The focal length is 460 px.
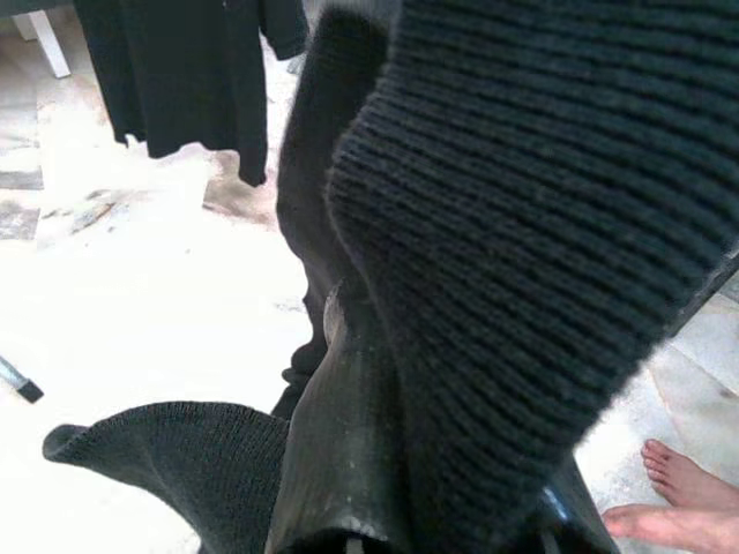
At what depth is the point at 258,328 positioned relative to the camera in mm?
837

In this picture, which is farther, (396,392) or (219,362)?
(219,362)

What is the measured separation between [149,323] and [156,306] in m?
0.04

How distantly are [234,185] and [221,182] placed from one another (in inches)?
1.24

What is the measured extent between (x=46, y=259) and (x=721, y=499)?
4.012 feet

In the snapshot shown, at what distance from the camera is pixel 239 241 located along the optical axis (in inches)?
36.97

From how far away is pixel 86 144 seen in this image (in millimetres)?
1048

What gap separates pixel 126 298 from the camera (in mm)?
841

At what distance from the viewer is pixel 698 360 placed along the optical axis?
0.91m

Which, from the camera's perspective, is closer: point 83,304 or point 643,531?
point 643,531

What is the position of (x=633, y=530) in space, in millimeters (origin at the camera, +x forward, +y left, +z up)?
(630, -368, -341)

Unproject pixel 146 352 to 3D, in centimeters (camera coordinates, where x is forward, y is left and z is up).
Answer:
(78.8, 37.7, -12.0)

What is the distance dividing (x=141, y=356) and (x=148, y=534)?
281mm

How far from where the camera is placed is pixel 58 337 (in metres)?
0.78

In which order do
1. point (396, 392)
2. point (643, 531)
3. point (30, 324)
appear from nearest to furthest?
point (396, 392), point (643, 531), point (30, 324)

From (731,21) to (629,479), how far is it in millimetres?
886

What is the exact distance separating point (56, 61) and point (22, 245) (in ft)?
1.85

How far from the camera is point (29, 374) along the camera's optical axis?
29.32 inches

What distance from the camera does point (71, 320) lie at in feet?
2.64

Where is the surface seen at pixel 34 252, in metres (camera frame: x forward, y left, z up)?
(0.873, 0.633, 0.059)

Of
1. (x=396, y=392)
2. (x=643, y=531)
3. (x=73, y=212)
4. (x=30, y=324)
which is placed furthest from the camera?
(x=73, y=212)

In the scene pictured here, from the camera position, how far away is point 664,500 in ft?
2.43

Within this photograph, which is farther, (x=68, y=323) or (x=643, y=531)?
(x=68, y=323)
